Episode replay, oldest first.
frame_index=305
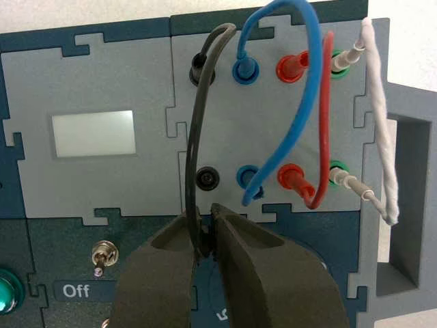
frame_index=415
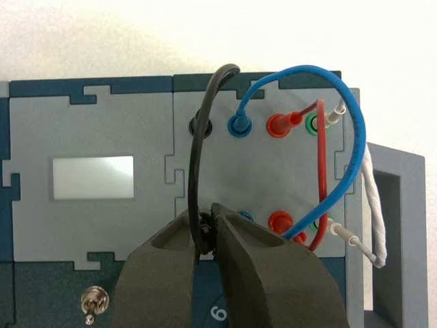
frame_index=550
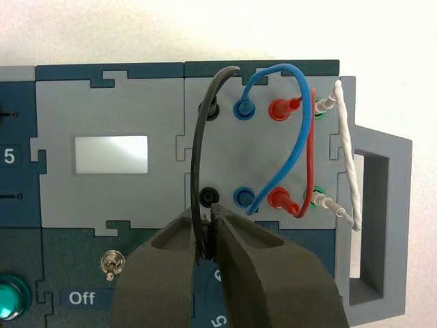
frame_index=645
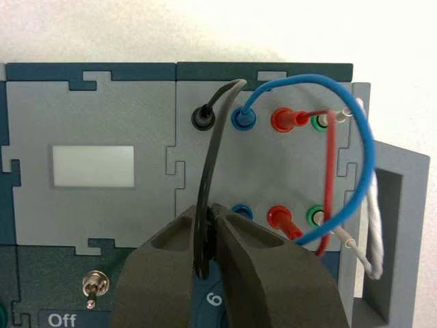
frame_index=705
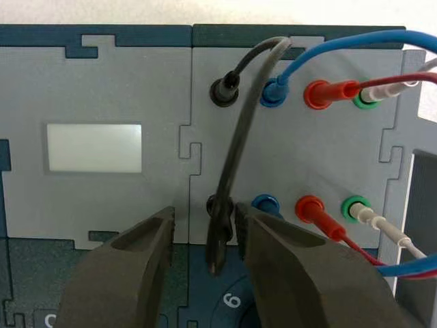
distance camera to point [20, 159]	14 centimetres
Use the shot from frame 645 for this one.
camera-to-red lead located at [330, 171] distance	18 centimetres
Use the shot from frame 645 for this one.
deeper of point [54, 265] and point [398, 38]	point [398, 38]
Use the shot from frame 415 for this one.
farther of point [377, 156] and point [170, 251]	point [377, 156]
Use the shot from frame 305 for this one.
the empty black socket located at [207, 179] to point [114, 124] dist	6 centimetres
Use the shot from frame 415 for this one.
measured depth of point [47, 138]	17 centimetres
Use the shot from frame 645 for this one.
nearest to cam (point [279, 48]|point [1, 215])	point [1, 215]
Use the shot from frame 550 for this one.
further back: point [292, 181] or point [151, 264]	point [292, 181]
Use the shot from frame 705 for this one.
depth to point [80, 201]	15 centimetres
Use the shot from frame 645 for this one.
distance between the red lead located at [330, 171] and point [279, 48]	13 centimetres
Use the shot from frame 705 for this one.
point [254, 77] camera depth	14 centimetres
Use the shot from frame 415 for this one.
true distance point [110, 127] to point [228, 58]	14 centimetres
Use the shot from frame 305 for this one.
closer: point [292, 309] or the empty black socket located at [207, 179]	point [292, 309]
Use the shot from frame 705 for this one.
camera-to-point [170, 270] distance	16 centimetres
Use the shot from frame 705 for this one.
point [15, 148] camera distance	14 centimetres
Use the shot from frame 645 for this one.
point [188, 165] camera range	17 centimetres
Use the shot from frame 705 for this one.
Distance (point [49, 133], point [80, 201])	4 centimetres
